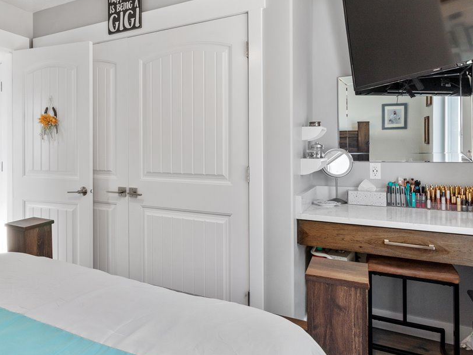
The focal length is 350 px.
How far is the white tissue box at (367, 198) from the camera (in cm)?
235.7
